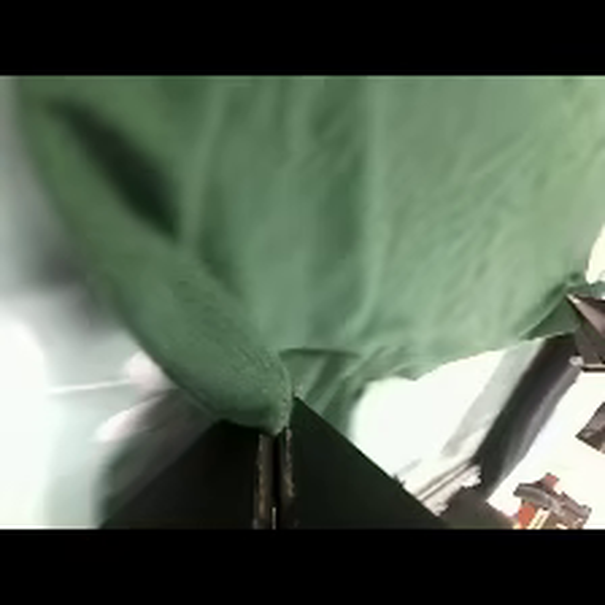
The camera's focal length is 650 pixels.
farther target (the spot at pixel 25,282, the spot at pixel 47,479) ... spot at pixel 47,479
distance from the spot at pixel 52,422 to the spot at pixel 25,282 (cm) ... 5
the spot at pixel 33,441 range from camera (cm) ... 17
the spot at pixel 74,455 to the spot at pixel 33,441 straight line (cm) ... 2
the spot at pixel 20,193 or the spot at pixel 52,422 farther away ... spot at pixel 52,422
